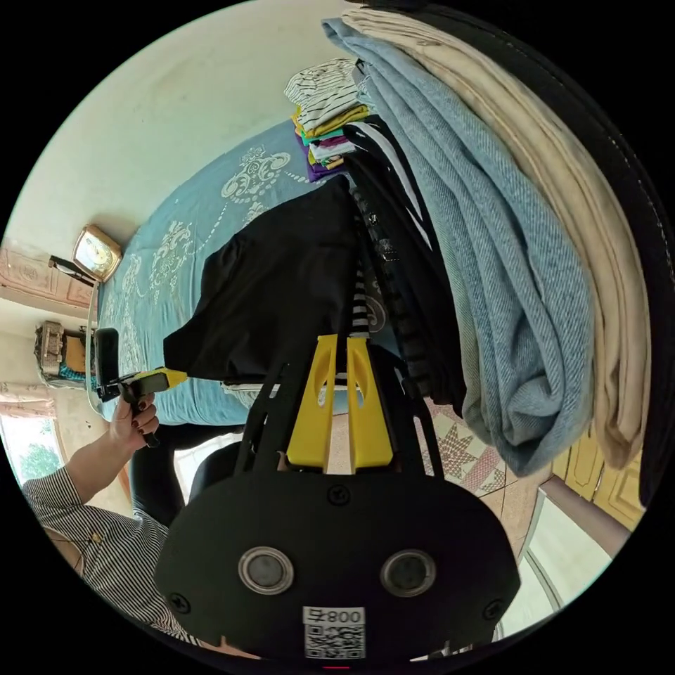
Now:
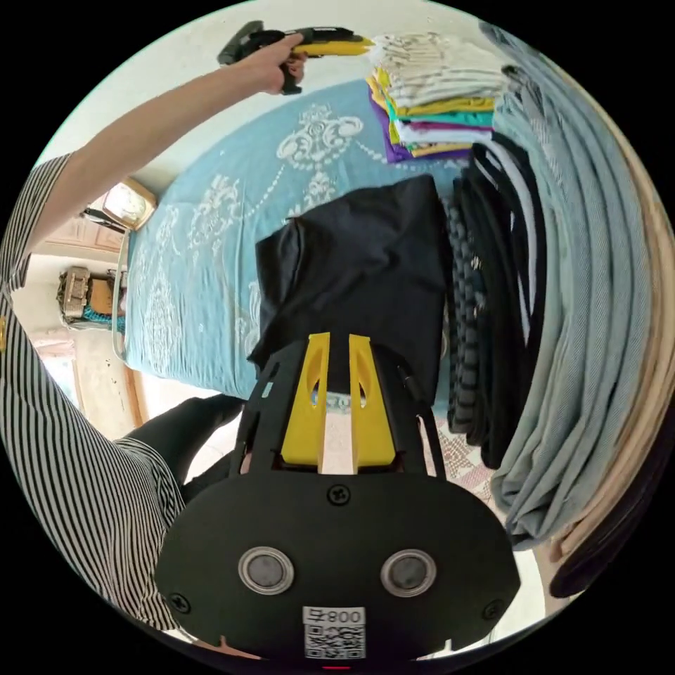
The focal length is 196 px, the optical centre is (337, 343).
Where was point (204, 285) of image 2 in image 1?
[164, 319]
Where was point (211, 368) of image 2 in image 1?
[173, 397]
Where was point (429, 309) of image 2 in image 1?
[352, 278]
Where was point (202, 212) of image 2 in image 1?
[161, 255]
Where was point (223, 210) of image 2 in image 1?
[178, 250]
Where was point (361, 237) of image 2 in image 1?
[286, 238]
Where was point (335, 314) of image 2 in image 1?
[270, 308]
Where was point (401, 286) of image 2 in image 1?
[324, 267]
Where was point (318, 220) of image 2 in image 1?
[251, 234]
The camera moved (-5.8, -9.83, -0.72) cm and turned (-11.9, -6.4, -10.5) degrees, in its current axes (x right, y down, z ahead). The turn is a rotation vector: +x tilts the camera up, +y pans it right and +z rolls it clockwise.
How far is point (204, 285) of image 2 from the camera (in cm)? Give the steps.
In image 1: (164, 319)
Lens distortion: too large to triangulate
Depth by eye ≈ 52.0 cm
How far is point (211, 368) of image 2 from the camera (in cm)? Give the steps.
In image 1: (173, 397)
Lens distortion: too large to triangulate
Depth by eye ≈ 50.1 cm
